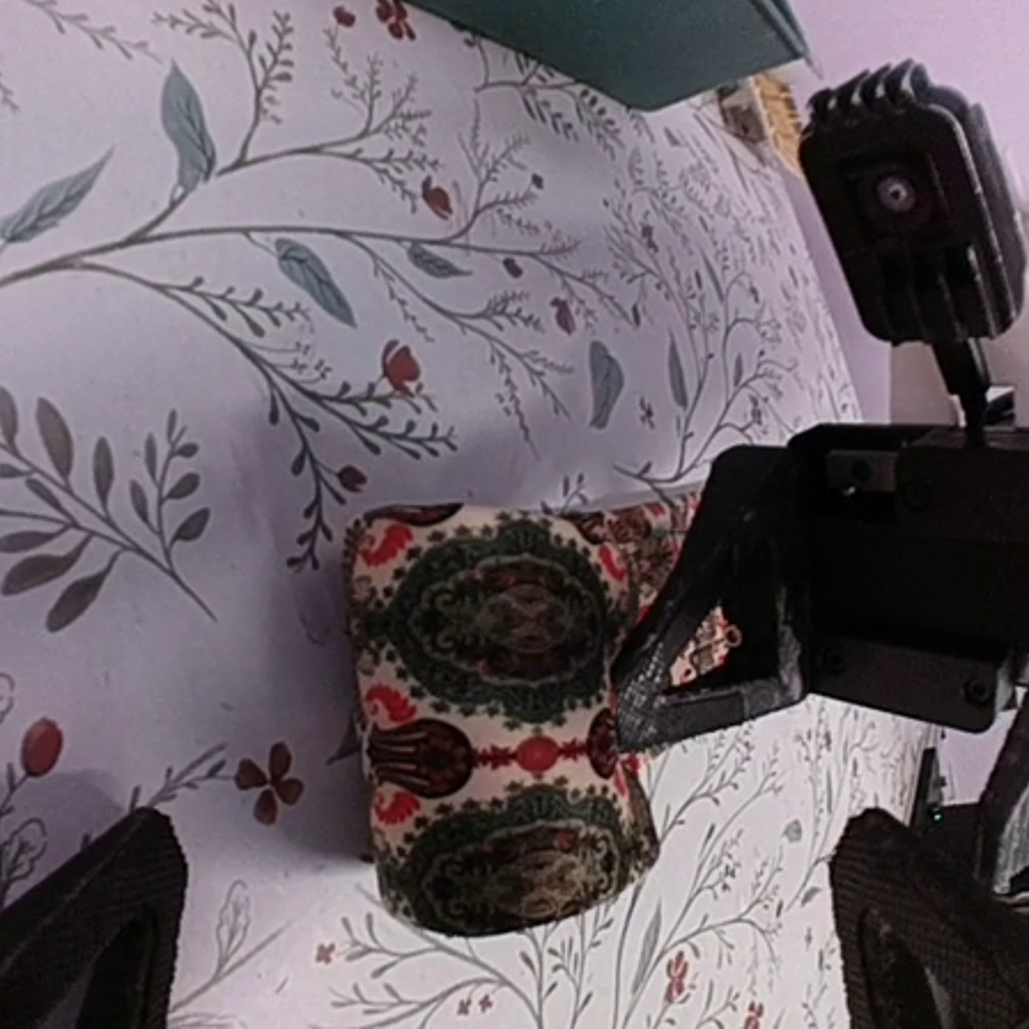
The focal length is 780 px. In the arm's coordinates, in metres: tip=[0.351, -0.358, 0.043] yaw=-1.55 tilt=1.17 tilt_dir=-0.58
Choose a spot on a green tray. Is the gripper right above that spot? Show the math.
Green tray: pixel (653, 12)
Where the gripper would land: (452, 858)
Offset right in the image ≈ 0.064 m
Offset up in the image ≈ 0.243 m
Image right, in the arm's axes = (cos(yaw), sin(yaw)) = (cos(-1.55), sin(-1.55)) = (0.021, -1.000)
Image up, in the arm's axes = (-sin(yaw), cos(yaw)) = (1.000, 0.021)
Move = offset right × image right + offset up × image up = 0.064 × (0.021, -1.000) + 0.243 × (1.000, 0.021) = (0.244, -0.059) m
New position = tip + move = (0.351, -0.358) + (0.244, -0.059) = (0.595, -0.417) m
Distance to move = √(0.244² + (-0.059)²) = 0.251 m
Lined up (within 0.02 m)? 0.251 ≥ 0.02, so no
